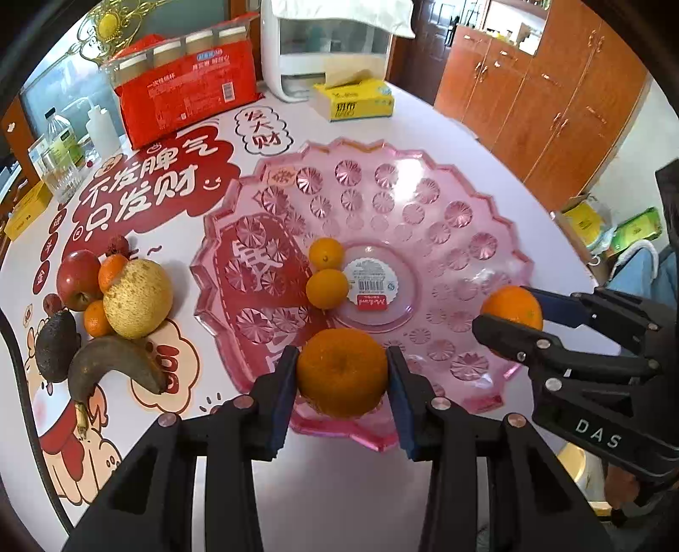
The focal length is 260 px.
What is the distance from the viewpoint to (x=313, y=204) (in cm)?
24.7

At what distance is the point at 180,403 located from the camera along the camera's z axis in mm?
173

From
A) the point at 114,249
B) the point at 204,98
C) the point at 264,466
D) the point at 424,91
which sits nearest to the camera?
the point at 264,466

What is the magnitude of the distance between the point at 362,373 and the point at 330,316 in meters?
0.125

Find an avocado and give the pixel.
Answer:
(57, 344)

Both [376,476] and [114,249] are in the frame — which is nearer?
[376,476]

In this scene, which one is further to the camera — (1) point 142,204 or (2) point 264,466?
(1) point 142,204

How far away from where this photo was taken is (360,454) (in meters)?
0.170

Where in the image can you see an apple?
(79, 278)

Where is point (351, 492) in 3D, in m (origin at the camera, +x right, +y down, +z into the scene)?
(0.011, 0.156, 0.154)

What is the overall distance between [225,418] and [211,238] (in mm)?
141

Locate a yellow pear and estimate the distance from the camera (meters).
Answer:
(138, 293), 0.162 meters

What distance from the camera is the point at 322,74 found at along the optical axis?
372 millimetres

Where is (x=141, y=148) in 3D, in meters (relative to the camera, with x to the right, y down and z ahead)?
(-0.388, -0.274, 0.349)

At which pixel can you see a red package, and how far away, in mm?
[187,98], 327 mm

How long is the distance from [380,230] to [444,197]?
3.05 inches

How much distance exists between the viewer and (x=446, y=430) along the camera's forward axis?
63 millimetres

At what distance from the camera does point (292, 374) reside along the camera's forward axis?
0.097 meters

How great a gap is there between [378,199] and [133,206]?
33.4 cm

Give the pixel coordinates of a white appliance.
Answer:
(323, 43)

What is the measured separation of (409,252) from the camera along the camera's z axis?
0.841ft

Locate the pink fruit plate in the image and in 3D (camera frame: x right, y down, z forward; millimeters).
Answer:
(467, 204), at (132, -85, 233)

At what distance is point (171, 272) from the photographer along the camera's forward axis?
23.0 centimetres
